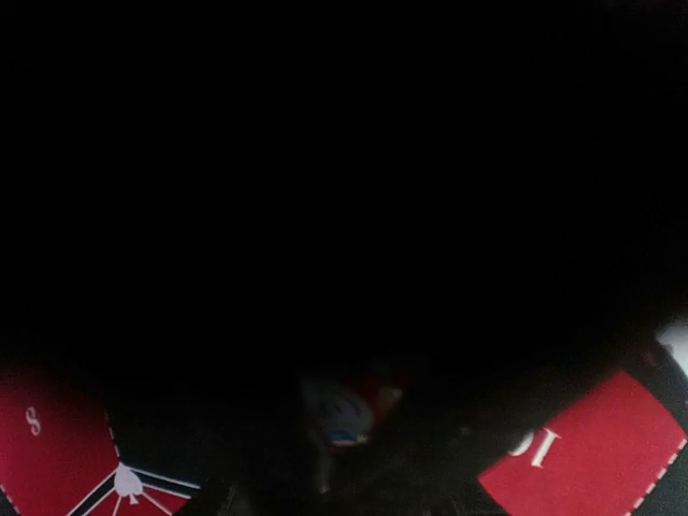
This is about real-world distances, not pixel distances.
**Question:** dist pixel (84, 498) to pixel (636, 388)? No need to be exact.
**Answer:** They're about 230 mm apart.

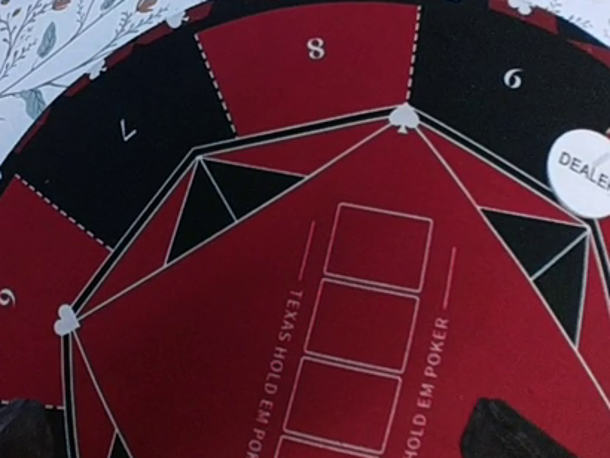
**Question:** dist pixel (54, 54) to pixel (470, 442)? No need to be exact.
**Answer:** They're about 323 mm apart.

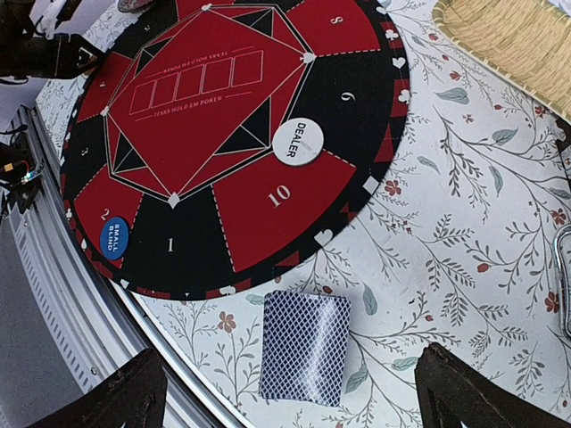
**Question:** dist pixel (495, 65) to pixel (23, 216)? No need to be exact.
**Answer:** They're about 659 mm apart.

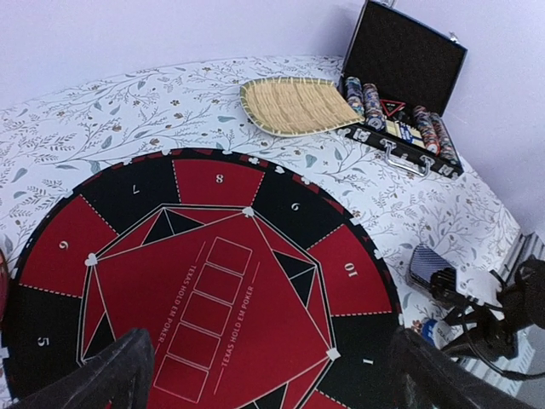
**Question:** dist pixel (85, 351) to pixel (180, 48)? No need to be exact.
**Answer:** They're about 565 mm apart.

